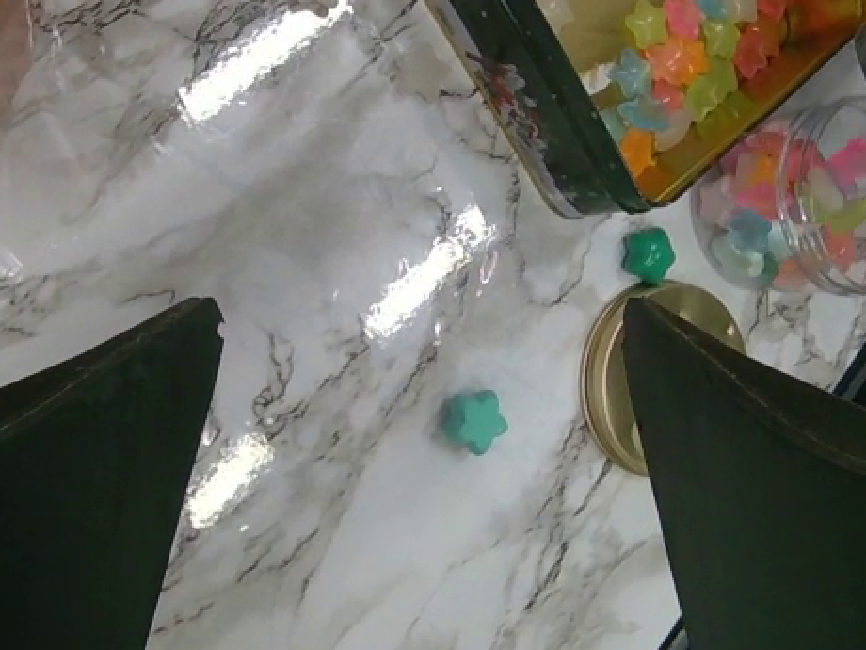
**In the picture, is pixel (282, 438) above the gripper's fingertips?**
No.

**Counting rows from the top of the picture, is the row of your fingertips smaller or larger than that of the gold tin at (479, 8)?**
Larger.

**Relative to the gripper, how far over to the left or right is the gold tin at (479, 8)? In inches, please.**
Right 0.7 inches.

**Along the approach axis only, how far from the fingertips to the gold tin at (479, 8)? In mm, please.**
Around 142 millimeters.

